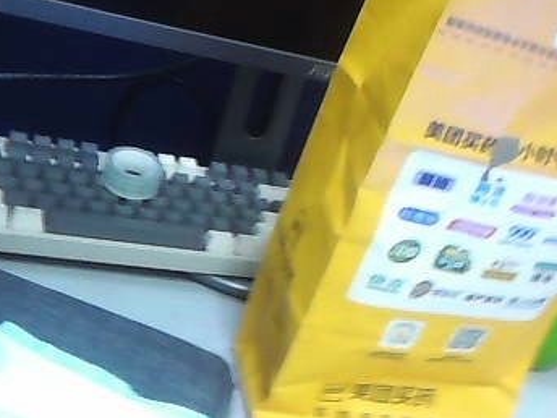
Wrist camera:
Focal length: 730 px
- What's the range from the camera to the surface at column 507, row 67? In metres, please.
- 0.314 m
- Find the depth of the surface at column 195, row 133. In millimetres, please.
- 673 mm
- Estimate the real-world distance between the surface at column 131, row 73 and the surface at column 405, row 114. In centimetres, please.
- 36.2 cm
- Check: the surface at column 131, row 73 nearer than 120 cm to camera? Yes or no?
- yes
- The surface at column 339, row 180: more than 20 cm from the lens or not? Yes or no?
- yes
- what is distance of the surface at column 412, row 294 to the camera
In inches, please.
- 14.6 in
